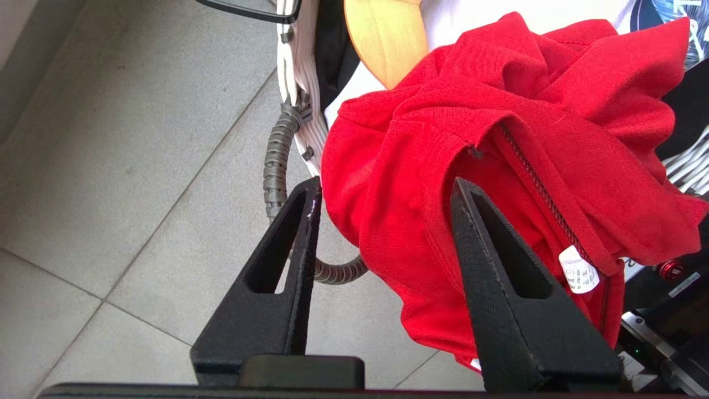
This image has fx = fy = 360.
**Which side of centre would the red garment near (543, 98) appear on in a copy of this photo wrongly mirrored left-to-right once, left or right?**
left

**If the red garment near (543, 98) were pushed a little toward the right edge of the frame, would it get farther from the centre?**
yes

